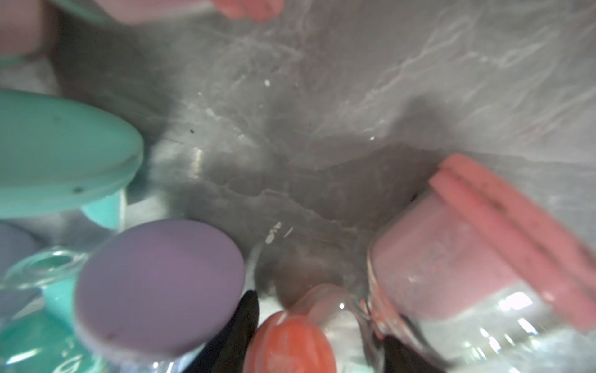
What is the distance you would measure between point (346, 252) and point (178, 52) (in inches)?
3.39

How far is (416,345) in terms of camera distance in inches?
2.40

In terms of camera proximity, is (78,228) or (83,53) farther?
(78,228)

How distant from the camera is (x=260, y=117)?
0.07 metres

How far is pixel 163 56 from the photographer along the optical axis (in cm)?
6.3

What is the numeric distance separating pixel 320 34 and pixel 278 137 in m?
0.03

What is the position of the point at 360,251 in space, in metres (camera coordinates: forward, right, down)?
(0.084, 0.023, 0.026)

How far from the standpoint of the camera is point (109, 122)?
0.07 m

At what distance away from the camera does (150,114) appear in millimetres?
70

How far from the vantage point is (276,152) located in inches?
2.82

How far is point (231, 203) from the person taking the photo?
0.264ft

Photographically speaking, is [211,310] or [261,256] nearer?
[211,310]

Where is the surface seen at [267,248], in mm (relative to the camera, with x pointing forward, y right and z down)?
(88, -15, 26)

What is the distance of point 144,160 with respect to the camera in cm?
7.6

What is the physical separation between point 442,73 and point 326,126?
35 millimetres

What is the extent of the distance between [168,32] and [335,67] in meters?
0.05
